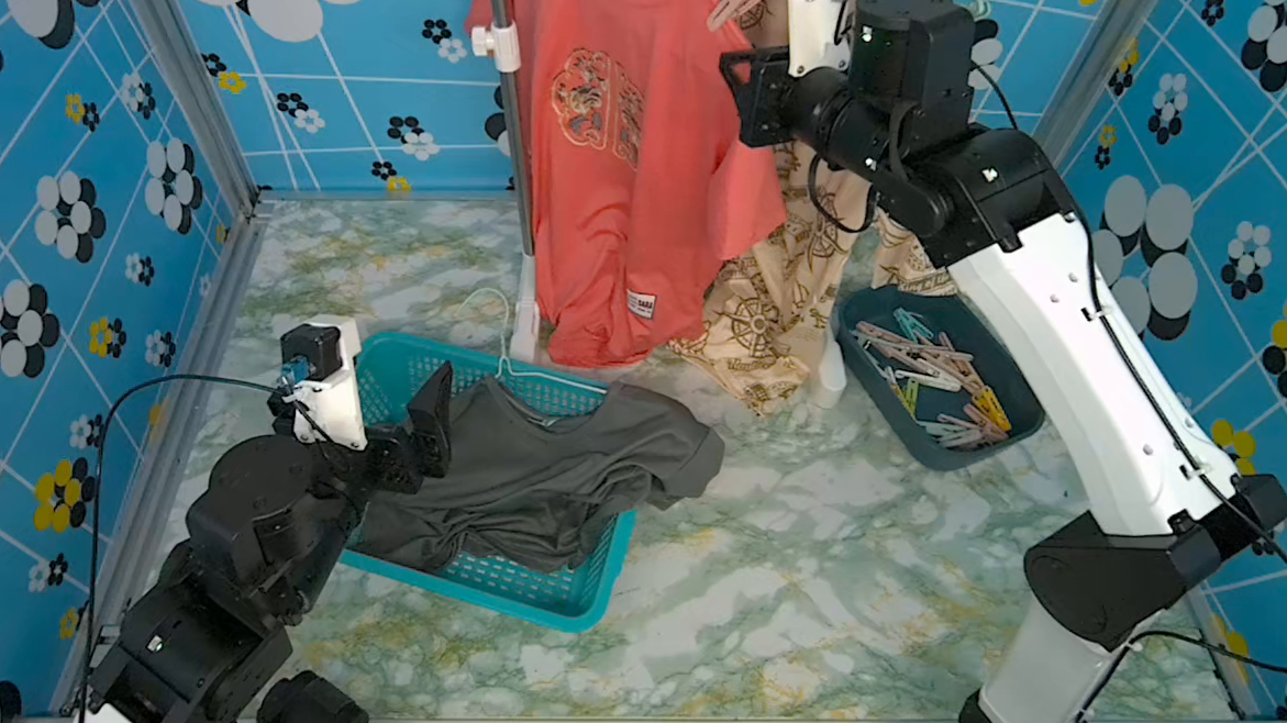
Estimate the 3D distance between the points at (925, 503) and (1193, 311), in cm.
37.6
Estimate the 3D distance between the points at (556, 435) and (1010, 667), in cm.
48.1
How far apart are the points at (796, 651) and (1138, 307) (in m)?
0.603
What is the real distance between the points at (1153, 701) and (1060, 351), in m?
0.583
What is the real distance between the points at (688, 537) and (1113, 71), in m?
0.810
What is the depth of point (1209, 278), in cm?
89.7
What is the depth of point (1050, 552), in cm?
49.5
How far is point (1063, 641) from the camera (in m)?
0.540
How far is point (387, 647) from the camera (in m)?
0.828
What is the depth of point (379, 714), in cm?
78.9
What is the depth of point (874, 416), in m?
0.992
